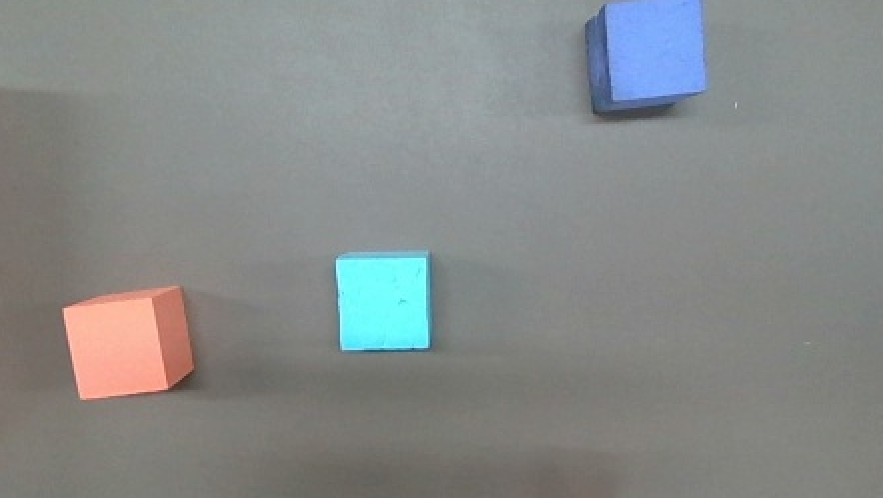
Would nudging the blue block near (386, 315) rightward in the camera's view give it more room from the cube near (128, 339)?
Options: no | yes
Answer:
yes
To grab the blue block near (386, 315) from the side while staying clear of the cube near (128, 339), approach from its right or left side, camera's view?
Options: left | right
Answer:
right
